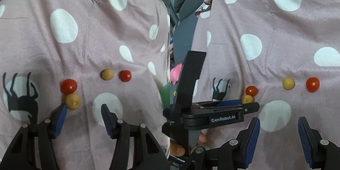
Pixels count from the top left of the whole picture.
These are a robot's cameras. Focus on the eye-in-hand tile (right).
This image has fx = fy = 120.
Quick one: the spot at pixel (x=314, y=159) or the fruits at (x=288, y=83), which is farther out from the camera?
=> I think the fruits at (x=288, y=83).
Where along the depth axis is the spot at pixel (x=322, y=140), counting from the camera?
=> Estimated at 6.8 centimeters.
Tell me how far into the scene the spot at pixel (x=241, y=151) sits, measured from the camera.
=> Close to 7.2 centimeters.
Work out how far the spot at pixel (x=297, y=56) is from the camera's viewpoint.
=> That's 25.3 centimeters.
